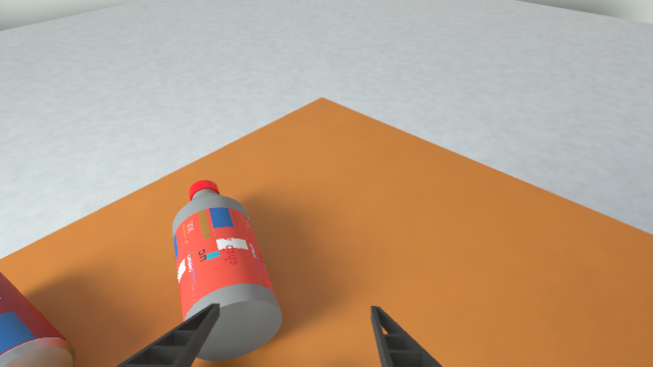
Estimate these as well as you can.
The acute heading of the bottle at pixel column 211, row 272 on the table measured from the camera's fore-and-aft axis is 21°.
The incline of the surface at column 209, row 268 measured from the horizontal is 12°.
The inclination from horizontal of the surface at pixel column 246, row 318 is 90°.
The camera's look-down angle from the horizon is 39°.
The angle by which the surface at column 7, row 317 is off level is 32°.
